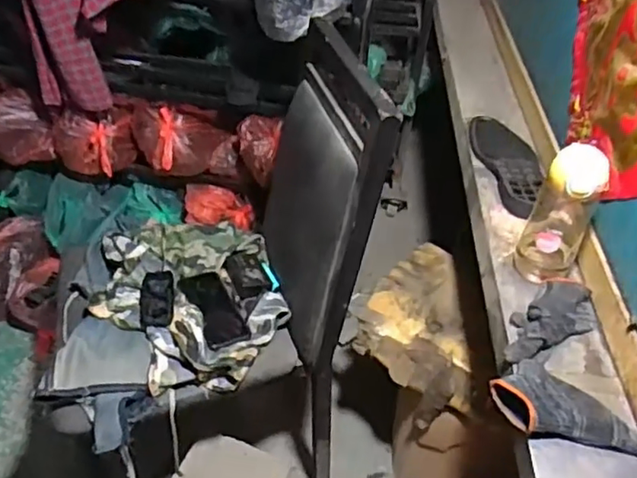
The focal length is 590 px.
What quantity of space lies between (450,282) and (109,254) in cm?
68.1

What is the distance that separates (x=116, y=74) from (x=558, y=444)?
148.7 centimetres

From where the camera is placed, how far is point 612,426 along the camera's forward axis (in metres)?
0.643

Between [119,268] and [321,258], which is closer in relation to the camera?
[321,258]

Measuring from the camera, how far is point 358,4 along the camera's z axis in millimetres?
1239

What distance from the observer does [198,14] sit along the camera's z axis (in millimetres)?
1632

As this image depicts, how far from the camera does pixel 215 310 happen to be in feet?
5.726

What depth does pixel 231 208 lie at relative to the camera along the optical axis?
1.610 m

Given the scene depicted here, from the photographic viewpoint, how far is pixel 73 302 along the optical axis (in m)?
1.073

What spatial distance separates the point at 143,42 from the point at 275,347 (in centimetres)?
104.2

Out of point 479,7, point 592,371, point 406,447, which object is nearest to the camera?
point 592,371

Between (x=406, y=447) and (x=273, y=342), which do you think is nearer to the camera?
(x=273, y=342)

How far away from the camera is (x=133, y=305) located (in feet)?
3.397

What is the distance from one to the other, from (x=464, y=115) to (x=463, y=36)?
1.385 ft

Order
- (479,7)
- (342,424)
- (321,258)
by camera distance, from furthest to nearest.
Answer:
(479,7)
(342,424)
(321,258)

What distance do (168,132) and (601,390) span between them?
118.0 cm

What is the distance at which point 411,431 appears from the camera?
3.921ft

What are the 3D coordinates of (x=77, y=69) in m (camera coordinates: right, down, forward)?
(-0.557, -0.391, 1.359)

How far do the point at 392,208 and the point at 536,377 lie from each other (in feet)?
4.808

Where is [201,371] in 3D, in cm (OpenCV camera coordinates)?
(-19.1, 21.6, 96.2)

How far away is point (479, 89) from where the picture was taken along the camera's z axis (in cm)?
131.1

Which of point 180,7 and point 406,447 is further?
point 180,7

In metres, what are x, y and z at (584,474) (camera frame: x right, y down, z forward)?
(0.276, 0.244, 0.619)
